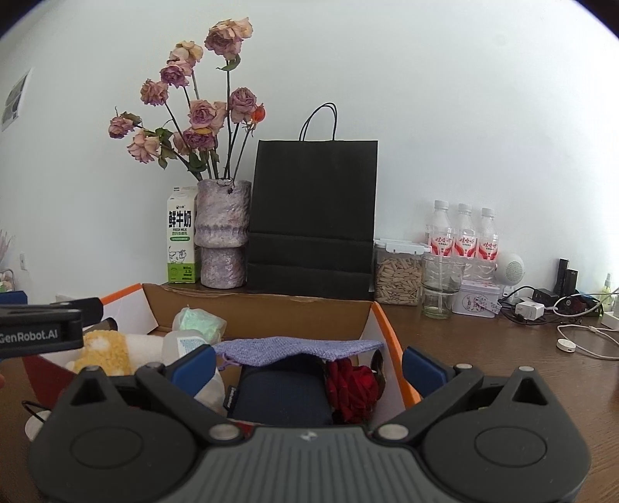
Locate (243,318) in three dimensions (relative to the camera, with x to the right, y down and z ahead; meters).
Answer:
(-0.088, 0.052, 0.373)

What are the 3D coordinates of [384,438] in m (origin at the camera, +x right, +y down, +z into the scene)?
(0.016, 0.034, 0.054)

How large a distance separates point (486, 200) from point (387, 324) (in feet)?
1.80

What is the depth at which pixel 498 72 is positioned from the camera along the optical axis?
51.0cm

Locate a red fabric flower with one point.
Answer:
(352, 391)

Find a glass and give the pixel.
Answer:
(441, 284)

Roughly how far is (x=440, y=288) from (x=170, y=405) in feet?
1.72

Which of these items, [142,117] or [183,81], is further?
[142,117]

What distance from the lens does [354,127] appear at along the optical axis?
0.62m

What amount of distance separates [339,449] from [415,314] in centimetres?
52.7

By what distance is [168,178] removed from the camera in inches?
28.39

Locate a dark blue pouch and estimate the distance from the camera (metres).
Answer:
[282,394], 0.193 metres

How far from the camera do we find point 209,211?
0.59m

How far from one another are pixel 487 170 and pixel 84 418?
79.9 cm

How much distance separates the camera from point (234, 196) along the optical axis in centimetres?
59.2

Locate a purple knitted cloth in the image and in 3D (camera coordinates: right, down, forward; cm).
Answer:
(298, 348), at (-0.9, 5.5, 22.4)

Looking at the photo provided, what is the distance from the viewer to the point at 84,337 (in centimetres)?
22.0

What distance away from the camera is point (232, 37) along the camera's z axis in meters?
0.34

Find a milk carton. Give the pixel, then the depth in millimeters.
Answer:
(179,234), 643 millimeters

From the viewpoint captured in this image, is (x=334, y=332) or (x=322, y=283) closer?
(x=334, y=332)

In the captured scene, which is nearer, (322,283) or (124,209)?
(322,283)

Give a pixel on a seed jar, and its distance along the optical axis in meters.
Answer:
[398, 277], 0.574 meters

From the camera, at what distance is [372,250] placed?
0.57 m
